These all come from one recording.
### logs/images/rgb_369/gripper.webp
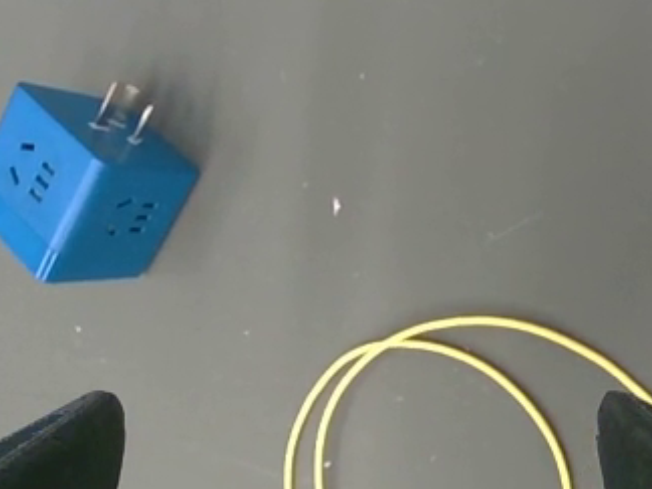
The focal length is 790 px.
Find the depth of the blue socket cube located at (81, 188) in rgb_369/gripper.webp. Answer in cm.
31.0 centimetres

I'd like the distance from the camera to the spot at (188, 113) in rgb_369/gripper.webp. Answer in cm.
35.8 centimetres

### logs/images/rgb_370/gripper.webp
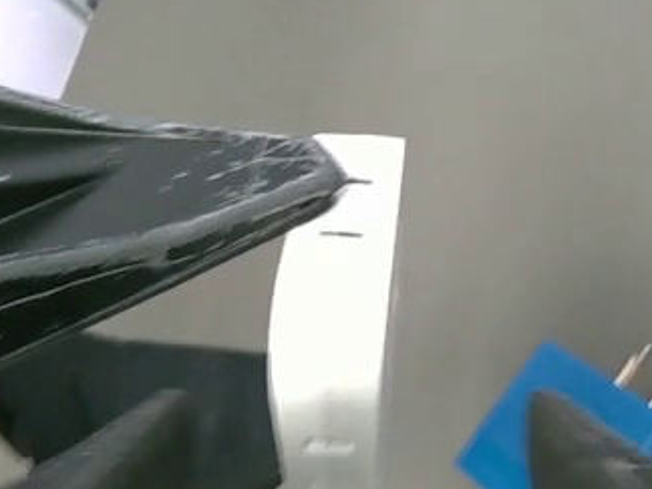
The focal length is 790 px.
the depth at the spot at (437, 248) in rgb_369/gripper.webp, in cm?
30.0 centimetres

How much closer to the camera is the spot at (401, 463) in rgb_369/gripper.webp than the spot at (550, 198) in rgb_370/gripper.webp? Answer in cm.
7.4 centimetres

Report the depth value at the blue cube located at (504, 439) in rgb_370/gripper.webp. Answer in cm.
27.8 centimetres

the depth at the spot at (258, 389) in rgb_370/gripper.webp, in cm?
18.1 centimetres

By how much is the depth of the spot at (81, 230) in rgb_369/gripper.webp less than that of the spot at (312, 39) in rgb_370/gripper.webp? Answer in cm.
22.0 centimetres

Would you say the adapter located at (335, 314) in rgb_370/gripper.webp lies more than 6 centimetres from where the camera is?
Yep

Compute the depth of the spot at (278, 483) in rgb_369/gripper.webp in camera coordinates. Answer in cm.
33.7 centimetres

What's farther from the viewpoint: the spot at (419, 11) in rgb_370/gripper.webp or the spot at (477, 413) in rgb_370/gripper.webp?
The spot at (419, 11) in rgb_370/gripper.webp

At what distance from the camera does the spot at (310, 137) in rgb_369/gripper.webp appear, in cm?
32.7 centimetres

